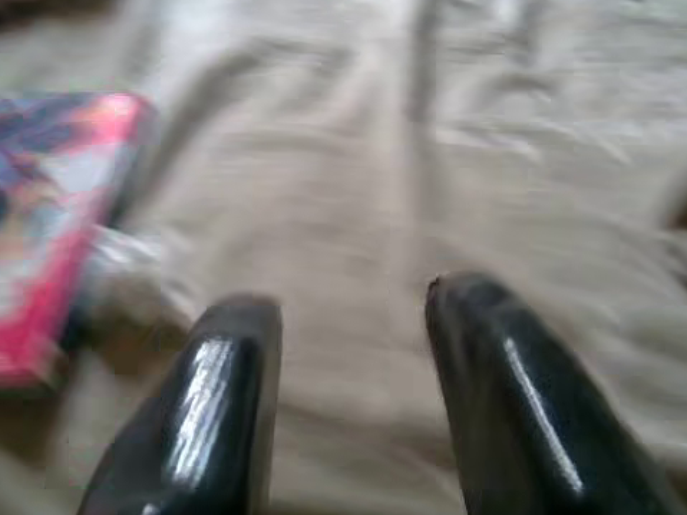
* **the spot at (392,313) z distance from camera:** 26.3cm
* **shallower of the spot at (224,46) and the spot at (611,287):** the spot at (611,287)
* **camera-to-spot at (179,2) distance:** 49.4cm
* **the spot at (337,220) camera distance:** 30.9cm
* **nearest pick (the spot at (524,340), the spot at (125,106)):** the spot at (524,340)
